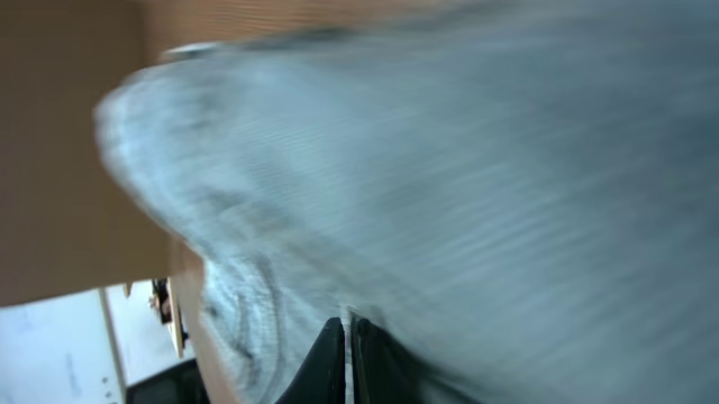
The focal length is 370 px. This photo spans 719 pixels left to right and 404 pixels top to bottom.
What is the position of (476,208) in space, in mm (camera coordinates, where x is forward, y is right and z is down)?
(75, 25, 1)

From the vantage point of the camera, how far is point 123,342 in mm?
2068

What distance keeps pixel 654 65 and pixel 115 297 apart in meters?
2.427

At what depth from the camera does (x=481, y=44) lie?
0.233 ft

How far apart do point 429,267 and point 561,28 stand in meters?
0.054

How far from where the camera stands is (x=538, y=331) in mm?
68

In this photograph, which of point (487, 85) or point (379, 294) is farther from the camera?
point (379, 294)

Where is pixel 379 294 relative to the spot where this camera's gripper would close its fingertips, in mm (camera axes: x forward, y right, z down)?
(3, 6, -10)

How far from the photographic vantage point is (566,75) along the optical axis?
61mm

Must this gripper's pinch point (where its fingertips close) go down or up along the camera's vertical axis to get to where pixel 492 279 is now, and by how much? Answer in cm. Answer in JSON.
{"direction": "up", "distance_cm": 1.9}

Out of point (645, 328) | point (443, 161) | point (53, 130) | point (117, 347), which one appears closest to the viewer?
point (645, 328)

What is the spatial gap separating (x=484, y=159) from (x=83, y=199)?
0.726m

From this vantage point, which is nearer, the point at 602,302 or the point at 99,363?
the point at 602,302

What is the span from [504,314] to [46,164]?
28.45 inches

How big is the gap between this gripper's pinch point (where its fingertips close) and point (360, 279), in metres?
0.015

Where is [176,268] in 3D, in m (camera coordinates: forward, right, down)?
(0.605, -0.299, 0.113)

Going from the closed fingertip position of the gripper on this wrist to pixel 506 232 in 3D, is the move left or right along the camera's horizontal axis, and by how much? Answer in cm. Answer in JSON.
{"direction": "right", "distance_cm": 3.0}

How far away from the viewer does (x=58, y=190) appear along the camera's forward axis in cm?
59.0

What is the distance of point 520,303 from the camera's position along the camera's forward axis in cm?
7.0

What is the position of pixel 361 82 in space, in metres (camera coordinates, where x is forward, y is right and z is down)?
(0.090, 0.001, -0.029)

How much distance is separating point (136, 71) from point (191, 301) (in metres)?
0.377

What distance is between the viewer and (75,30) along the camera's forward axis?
0.526 metres

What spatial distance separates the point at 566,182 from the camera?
6.3 centimetres

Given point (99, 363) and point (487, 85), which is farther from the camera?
point (99, 363)

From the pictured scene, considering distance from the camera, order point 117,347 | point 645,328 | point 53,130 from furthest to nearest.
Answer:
point 117,347 > point 53,130 > point 645,328

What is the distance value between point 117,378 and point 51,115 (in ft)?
7.613

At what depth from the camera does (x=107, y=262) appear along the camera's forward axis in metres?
0.668
